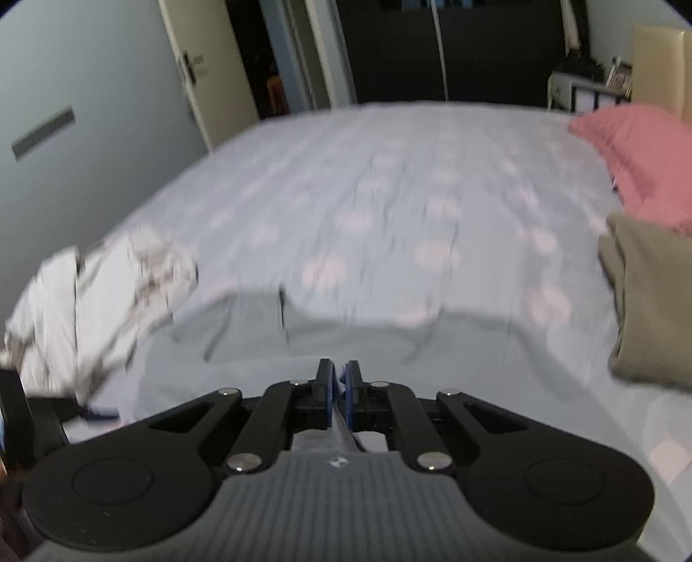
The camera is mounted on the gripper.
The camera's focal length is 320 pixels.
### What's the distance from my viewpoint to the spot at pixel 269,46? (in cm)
300.9 cm or so.

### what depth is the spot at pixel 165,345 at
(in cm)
44.7 cm or so.

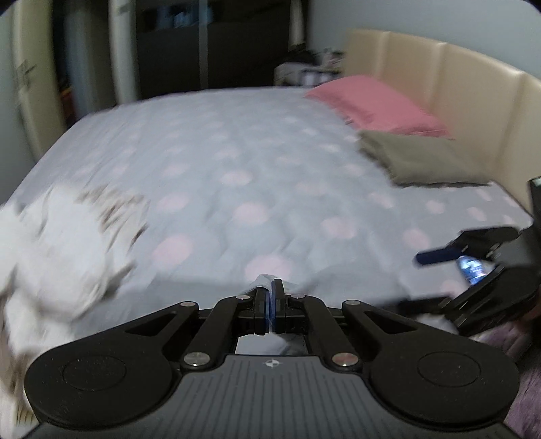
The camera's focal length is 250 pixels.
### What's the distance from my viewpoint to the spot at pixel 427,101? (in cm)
103.0 cm or so.

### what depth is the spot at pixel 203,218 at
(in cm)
50.0 cm or so.

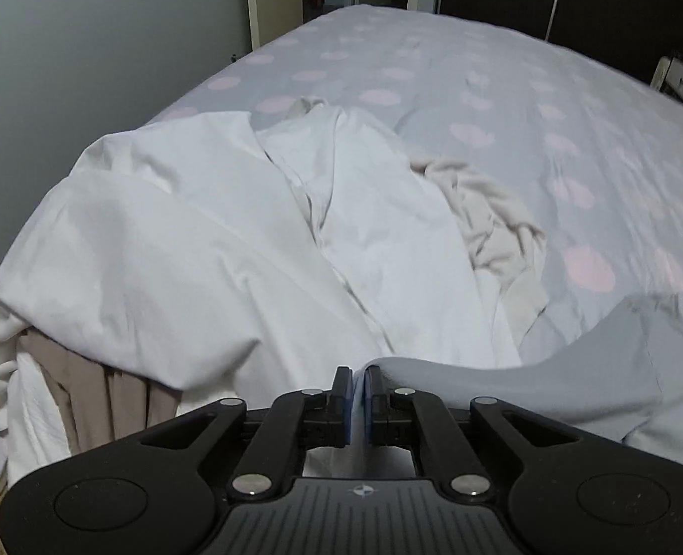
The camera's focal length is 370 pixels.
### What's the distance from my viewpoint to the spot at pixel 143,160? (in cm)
24.7 cm or so.

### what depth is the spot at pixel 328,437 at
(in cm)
9.6 cm or so.

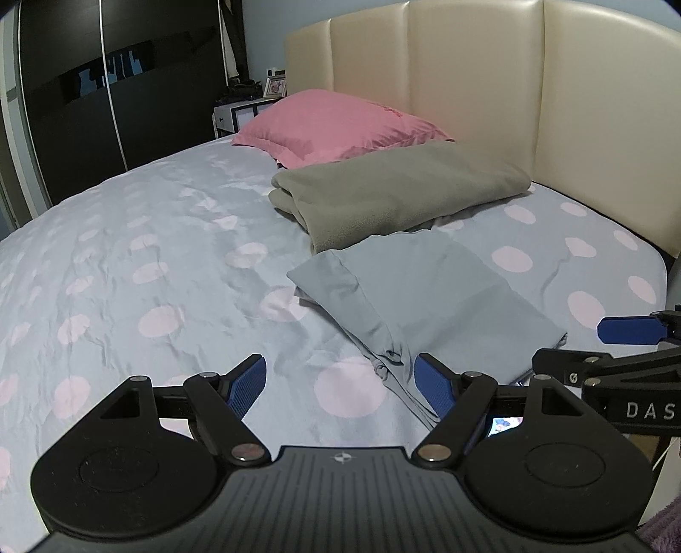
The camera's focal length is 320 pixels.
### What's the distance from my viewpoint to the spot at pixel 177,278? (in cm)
46.5 cm or so.

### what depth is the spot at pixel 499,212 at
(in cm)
57.4 cm or so.

